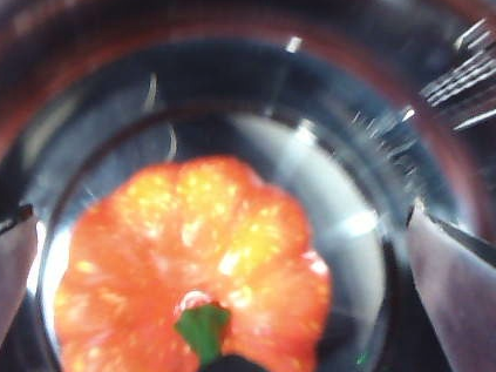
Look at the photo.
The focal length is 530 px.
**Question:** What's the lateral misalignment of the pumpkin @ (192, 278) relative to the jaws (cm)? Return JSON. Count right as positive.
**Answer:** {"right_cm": -0.8}

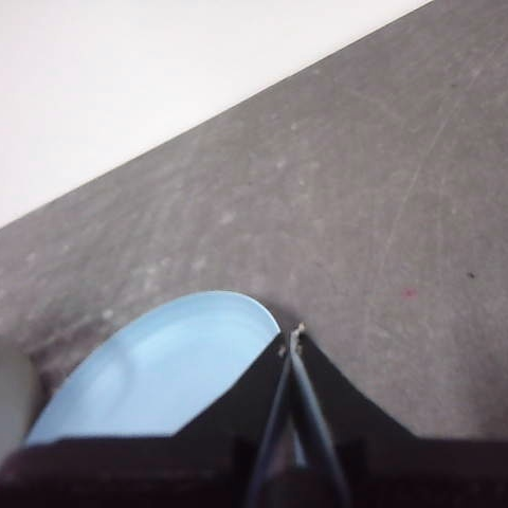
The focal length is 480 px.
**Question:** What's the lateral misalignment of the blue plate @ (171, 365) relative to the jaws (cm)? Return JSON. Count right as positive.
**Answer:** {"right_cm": -8.6}

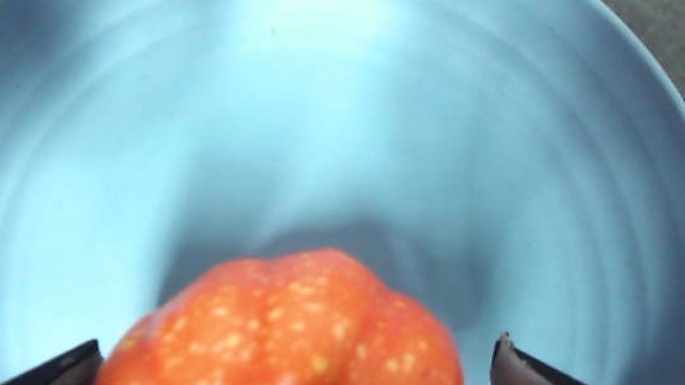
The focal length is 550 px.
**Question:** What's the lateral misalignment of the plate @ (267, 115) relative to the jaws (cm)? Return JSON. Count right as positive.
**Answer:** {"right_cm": -0.8}

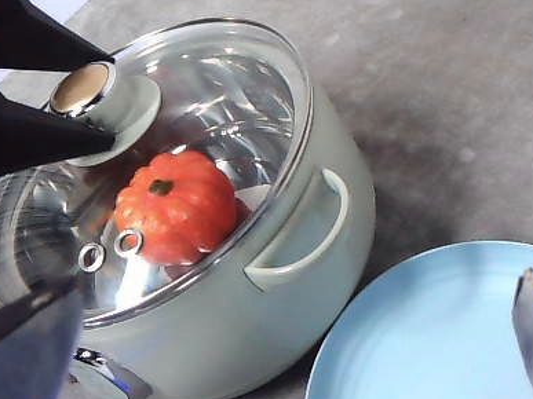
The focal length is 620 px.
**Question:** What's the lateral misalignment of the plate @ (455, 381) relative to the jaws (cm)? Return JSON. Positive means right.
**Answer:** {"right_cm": 2.2}

